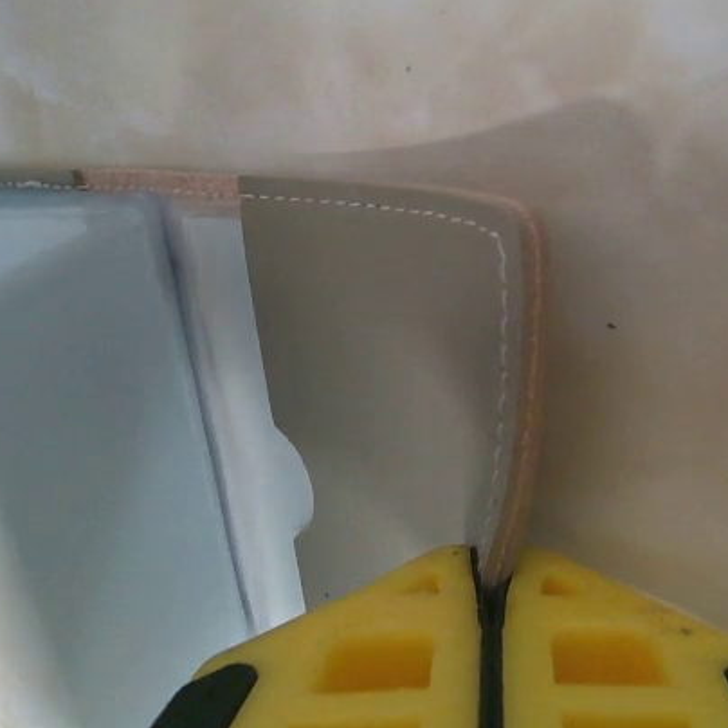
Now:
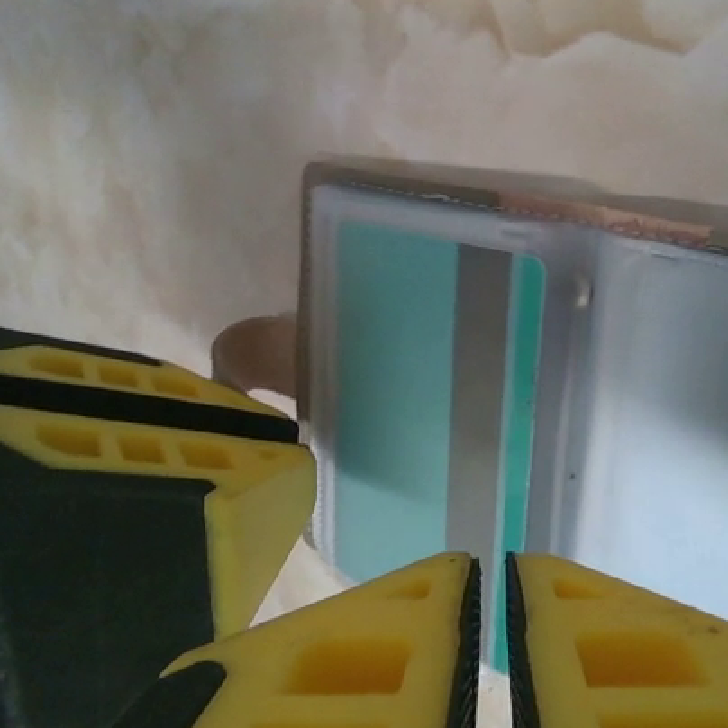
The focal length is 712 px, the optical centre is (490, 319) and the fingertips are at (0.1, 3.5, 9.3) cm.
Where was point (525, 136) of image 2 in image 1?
[126, 39]
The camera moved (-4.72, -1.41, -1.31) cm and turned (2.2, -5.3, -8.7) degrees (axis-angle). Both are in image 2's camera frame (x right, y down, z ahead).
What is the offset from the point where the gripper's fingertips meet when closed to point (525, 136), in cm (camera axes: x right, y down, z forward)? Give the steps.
In image 1: (126, 39)
Lens distortion: small
With the camera's turn undone = (126, 39) rotated by (-2.2, 5.3, 8.7) degrees = (251, 36)
Parallax in x = 251 − 525 = -274 px
Pixels from centre = 251 − 490 = -239 px
Depth = (focal length × move right − pixels from centre × move ahead) ÷ parallax = (712 × (-4.72) − (-239) × (-1.31)) ÷ (-274) = (-3360.64 − 313.09) ÷ (-274) = -3673.73 ÷ (-274) = 13.4 cm
Right of the camera = (x − centre x) × depth ÷ focal length = (525 − 490) × 13.4 ÷ 712 = 0.7 cm
Down from the camera = (y − centre y) × depth ÷ focal length = (136 − 319) × 13.4 ÷ 712 = -3.4 cm
Offset = (right, down, depth) − fingertips = (0.7, -3.4, 13.4) − (0.1, 3.5, 9.3) = (0.6, -6.9, 4.1) cm
Is that point where the fingertips would close? no
